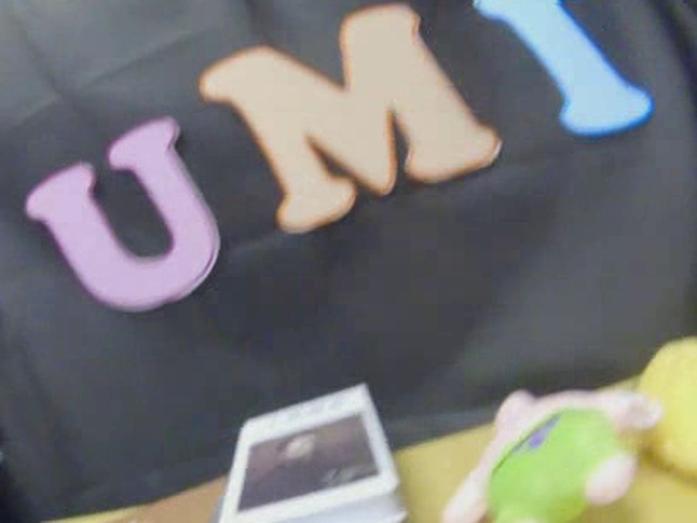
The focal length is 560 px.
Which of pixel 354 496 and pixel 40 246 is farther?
pixel 40 246

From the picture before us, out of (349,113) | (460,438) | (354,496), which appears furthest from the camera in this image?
(349,113)

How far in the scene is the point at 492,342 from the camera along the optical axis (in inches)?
35.25

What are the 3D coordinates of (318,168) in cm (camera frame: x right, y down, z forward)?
(-3.7, -16.7, 88.2)

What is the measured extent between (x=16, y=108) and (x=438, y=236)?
2.560ft

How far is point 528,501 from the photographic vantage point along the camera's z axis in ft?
1.441

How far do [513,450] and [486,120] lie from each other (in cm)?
57.7

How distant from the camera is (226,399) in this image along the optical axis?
3.094ft

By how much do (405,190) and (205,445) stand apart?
2.046 ft

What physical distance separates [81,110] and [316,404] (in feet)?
2.283

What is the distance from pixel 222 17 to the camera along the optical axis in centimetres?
85.7

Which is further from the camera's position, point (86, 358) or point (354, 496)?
point (86, 358)

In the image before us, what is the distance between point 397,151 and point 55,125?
0.587 metres

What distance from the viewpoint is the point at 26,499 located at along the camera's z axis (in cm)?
88.4

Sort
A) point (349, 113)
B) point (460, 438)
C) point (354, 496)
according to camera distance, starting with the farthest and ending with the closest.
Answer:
point (349, 113)
point (460, 438)
point (354, 496)

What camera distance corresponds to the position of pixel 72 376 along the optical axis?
93.7 centimetres

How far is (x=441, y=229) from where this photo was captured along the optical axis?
0.886 meters

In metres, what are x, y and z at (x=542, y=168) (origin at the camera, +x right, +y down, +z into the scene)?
(0.319, -0.186, 0.850)

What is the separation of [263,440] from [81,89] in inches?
29.44

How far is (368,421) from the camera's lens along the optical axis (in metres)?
0.619

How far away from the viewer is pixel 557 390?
0.875 meters

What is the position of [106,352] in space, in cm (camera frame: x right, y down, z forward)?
(-43.9, 18.5, 94.0)

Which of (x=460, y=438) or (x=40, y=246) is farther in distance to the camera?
(x=40, y=246)
